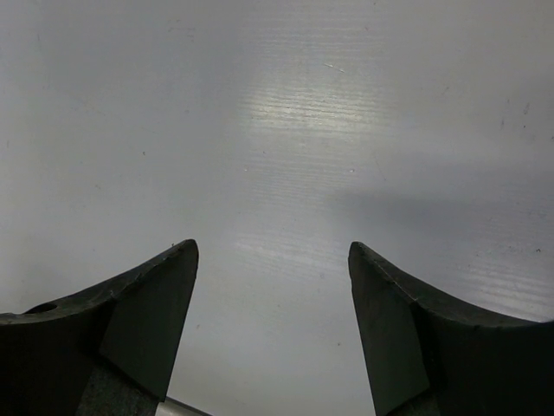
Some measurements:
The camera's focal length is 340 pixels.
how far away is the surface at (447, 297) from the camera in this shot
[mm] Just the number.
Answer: 86
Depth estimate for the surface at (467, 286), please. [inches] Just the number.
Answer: 9
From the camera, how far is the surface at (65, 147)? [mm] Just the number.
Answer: 356
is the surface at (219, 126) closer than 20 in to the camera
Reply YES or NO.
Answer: YES
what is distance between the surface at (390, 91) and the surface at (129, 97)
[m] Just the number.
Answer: 0.23
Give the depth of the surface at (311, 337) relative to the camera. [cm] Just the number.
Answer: 30
